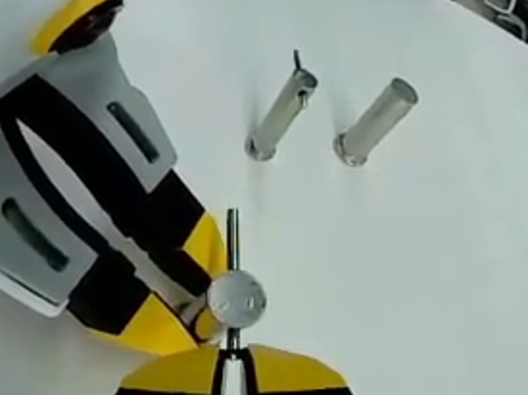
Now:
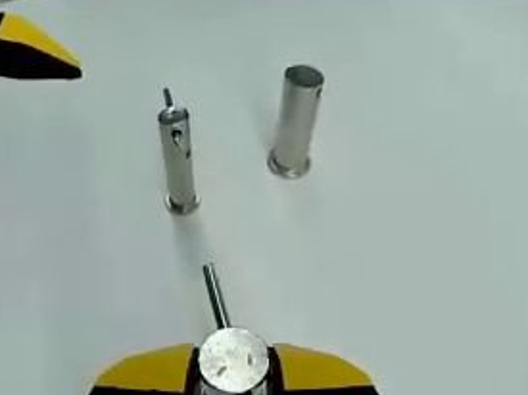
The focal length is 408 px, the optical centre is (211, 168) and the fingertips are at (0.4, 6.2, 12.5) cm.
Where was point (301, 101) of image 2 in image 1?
[392, 109]
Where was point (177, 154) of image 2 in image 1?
[289, 110]
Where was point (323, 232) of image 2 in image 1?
[362, 222]
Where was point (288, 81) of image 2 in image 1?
[392, 89]
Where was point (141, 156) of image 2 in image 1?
[227, 88]
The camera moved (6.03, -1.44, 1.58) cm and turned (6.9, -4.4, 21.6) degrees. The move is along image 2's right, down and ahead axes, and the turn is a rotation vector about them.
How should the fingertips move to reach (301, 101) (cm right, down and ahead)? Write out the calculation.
In image 1: (392, 109)
Lens distortion: too large to triangulate
Estimated depth: about 19.1 cm
Right of the camera = (x - centre x) * depth / focal length = (301 - 211) * 19.1 / 408 = 4.2 cm
Down from the camera = (y - centre y) * depth / focal length = (101 - 168) * 19.1 / 408 = -3.1 cm
Offset = (right, down, depth) - fingertips = (4.2, -3.1, 19.1) - (0.4, 6.2, 12.5) = (3.8, -9.3, 6.6) cm
Is that point where the fingertips would close? no
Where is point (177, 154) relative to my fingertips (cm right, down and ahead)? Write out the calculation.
In image 1: (289, 110)
Lens distortion: small
Without the rotation = (289, 110) rotated by (-6.9, 4.4, -21.6) degrees = (302, 127)
Parallax in x = 302 - 177 = 125 px
Pixels from centre = 302 - 211 = 91 px
Depth = (focal length * move right - pixels from centre * move ahead) / parallax = (408 * 6.03 - 91 * 1.58) / 125 = (2460.24 - 143.78) / 125 = 2316.46 / 125 = 18.5 cm
Right of the camera = (x - centre x) * depth / focal length = (177 - 211) * 18.5 / 408 = -1.5 cm
Down from the camera = (y - centre y) * depth / focal length = (154 - 168) * 18.5 / 408 = -0.6 cm
Offset = (right, down, depth) - fingertips = (-1.5, -0.6, 18.5) - (0.4, 6.2, 12.5) = (-1.9, -6.8, 6.0) cm
Is that point where the fingertips would close? no
